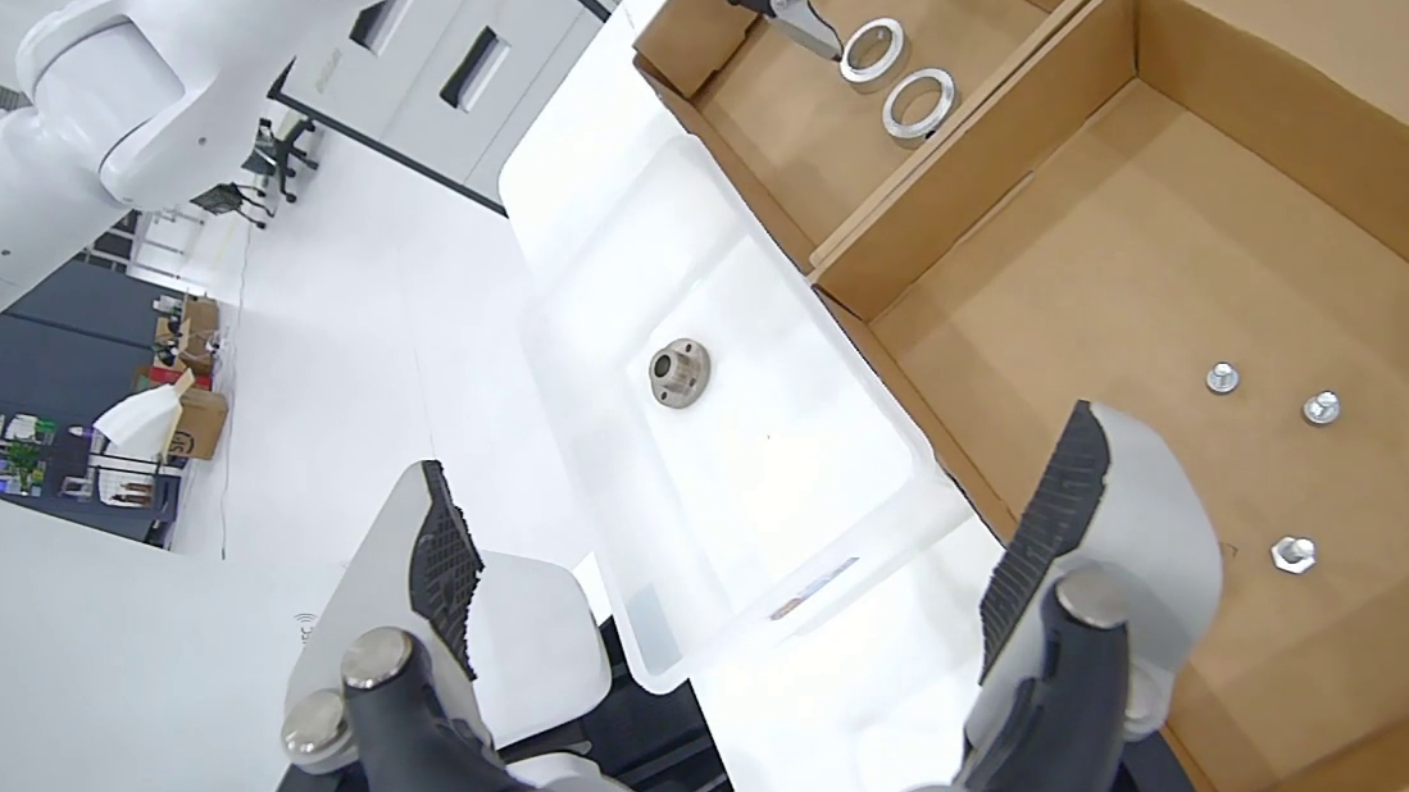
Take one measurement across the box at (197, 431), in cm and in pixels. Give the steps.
Actual span ≈ 42.6 cm
Edge pixels: (191, 458), (208, 391)
Apparent span = sqrt((208 - 191)^2 + (458 - 391)^2) = 69 px
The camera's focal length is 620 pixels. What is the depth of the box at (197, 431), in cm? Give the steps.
Depth = focal length * actual span / apparent span = 620 * 42.6 / 69 = 382.8 cm
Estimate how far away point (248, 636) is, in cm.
37.4
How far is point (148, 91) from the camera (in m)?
0.32
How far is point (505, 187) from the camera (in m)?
0.75
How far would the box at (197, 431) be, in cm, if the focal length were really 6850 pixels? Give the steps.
Depth = focal length * actual span / apparent span = 6850 * 42.6 / 69 = 4229.1 cm
